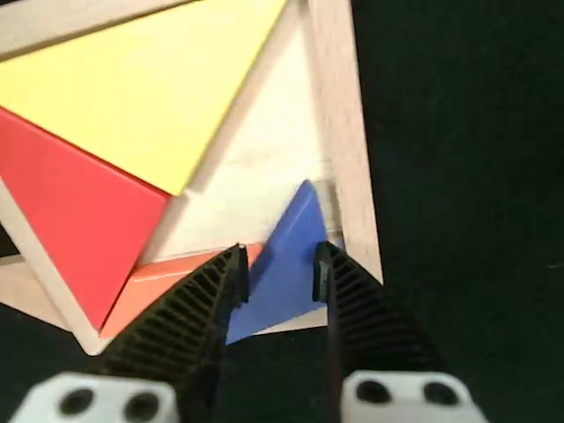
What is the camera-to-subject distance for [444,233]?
13.7cm

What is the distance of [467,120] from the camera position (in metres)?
0.12

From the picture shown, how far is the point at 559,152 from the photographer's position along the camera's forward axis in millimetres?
123

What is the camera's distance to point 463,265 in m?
0.14

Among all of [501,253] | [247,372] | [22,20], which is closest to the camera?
[22,20]

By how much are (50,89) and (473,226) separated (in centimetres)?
13.7

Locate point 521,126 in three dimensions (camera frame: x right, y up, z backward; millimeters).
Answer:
(73, 24, -120)

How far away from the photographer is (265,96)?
0.12 meters

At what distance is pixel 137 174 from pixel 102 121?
18 millimetres

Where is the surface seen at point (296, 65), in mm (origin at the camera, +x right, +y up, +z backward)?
(5, 39, -113)

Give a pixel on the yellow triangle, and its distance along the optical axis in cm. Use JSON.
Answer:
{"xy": [149, 79], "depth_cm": 11.1}

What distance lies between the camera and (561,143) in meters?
0.12

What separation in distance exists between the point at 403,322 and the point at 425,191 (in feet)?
0.17

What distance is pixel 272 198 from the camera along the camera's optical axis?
13.2 cm

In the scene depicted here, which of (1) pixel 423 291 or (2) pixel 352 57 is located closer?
(2) pixel 352 57

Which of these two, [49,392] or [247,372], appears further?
[247,372]

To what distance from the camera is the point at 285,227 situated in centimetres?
13.1

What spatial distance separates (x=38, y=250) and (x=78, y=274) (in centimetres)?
1.5
